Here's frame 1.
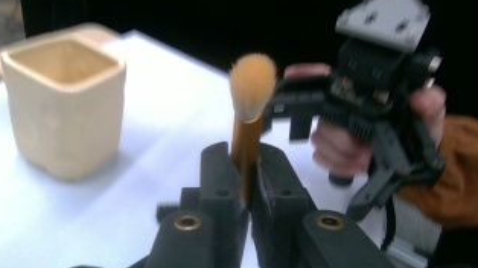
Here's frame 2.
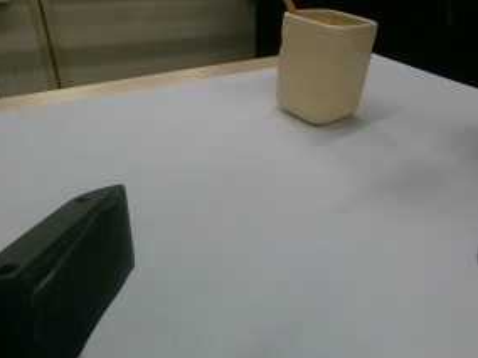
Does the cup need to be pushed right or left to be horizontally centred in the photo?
left
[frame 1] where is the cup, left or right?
left
